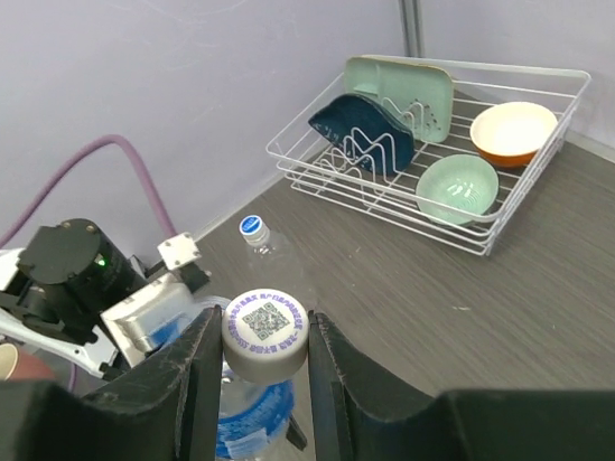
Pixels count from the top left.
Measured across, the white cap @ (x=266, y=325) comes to 2.2 cm.
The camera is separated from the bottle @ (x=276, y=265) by 57.2 cm.
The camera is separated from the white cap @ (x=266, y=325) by 13.5 cm.
